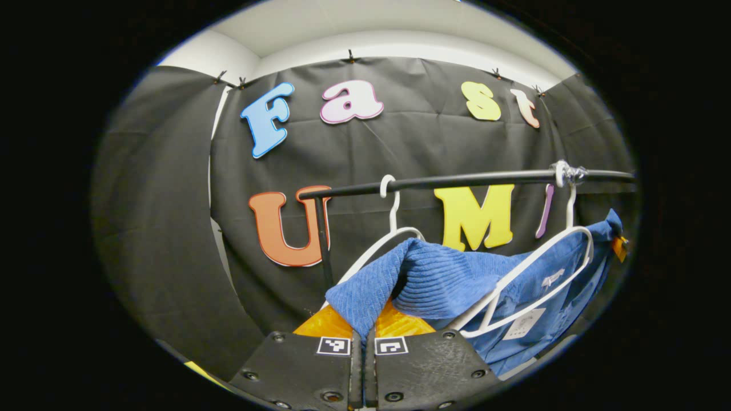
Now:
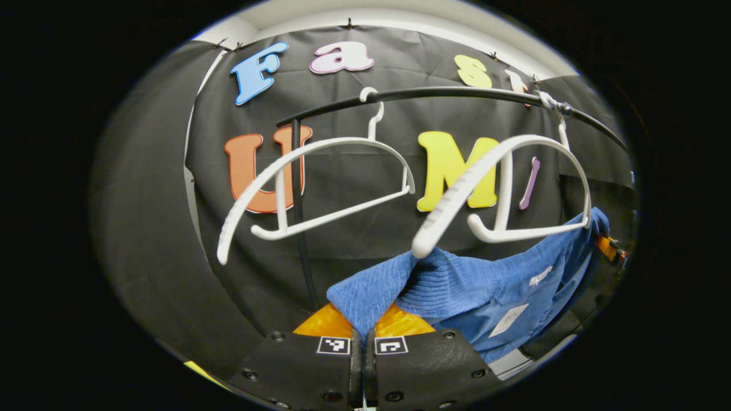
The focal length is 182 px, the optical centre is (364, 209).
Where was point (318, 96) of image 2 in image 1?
[333, 151]
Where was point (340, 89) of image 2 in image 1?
[353, 141]
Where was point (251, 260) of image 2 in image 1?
[282, 303]
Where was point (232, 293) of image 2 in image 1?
[262, 329]
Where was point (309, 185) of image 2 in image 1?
[334, 241]
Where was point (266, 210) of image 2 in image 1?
[296, 264]
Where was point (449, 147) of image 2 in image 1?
[466, 197]
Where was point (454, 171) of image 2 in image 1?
[471, 219]
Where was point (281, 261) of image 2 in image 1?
[312, 306]
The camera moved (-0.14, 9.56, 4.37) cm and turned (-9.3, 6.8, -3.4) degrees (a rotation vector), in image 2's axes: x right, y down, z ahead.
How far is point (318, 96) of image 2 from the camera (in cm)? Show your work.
Match in image 1: (333, 151)
Lens distortion: too large to triangulate
Estimated depth ≈ 44.9 cm
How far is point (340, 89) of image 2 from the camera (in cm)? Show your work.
Match in image 1: (353, 141)
Lens distortion: too large to triangulate
Estimated depth ≈ 44.8 cm
